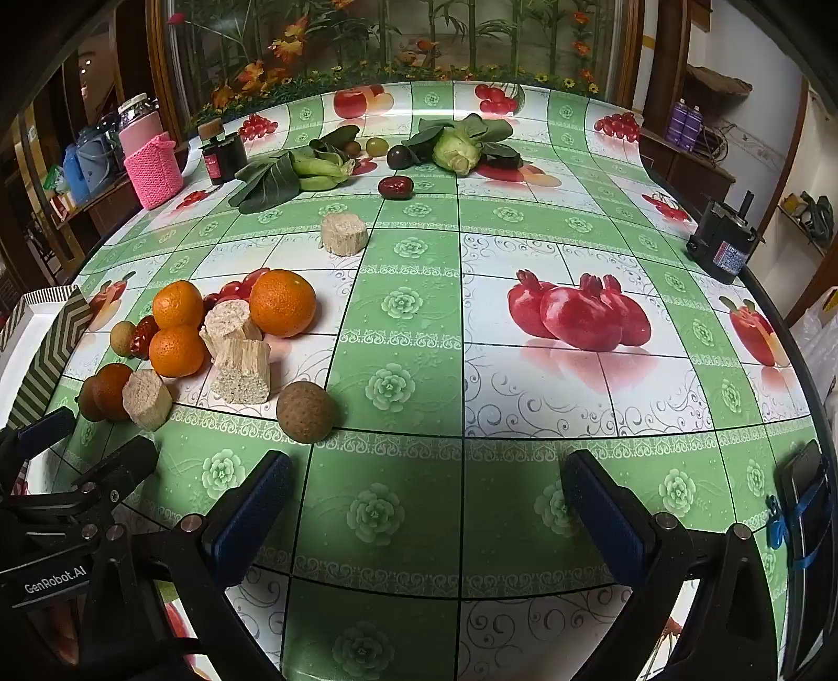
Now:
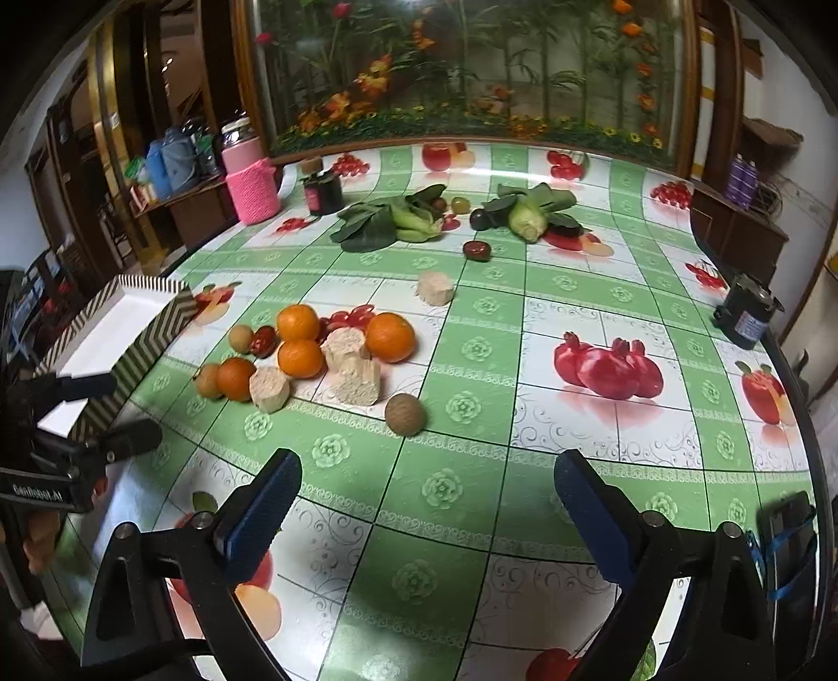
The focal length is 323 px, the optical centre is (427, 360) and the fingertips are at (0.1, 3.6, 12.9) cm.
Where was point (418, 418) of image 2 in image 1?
[324, 414]
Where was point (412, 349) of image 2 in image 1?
[314, 314]
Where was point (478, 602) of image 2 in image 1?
[457, 668]
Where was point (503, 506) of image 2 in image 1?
[468, 529]
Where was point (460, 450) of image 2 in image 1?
[392, 452]
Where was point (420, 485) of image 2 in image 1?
[344, 513]
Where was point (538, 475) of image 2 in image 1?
[512, 476]
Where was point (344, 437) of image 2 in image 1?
[236, 453]
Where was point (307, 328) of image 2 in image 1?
[186, 310]
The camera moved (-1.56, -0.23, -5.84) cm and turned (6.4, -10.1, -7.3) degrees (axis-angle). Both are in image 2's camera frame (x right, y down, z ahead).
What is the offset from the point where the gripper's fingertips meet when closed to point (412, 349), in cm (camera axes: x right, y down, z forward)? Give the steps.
Same point in image 1: (314, 314)
Lens distortion: too large to triangulate
Depth by eye: about 20.8 cm
Right of the camera = (x - centre x) * depth / focal length = (412 - 427) * 20.8 / 323 = -1.0 cm
Down from the camera = (y - centre y) * depth / focal length = (349 - 360) * 20.8 / 323 = -0.7 cm
From the fingertips = (right, down, depth) - fingertips = (-1.0, -0.7, 20.8) - (0.1, 3.6, 12.9) = (-1.1, -4.3, 7.9) cm
Is that point where the fingertips would close? no
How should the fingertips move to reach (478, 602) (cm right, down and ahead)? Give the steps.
Same point in image 1: (457, 668)
Lens distortion: too large to triangulate
Depth by eye: about 11.3 cm
Right of the camera: about 2.3 cm
Down from the camera: about 10.8 cm
From the fingertips = (right, down, depth) - fingertips = (2.3, 10.8, 11.3) - (0.1, 3.6, 12.9) = (2.2, 7.2, -1.6) cm
Is that point where the fingertips would close? no
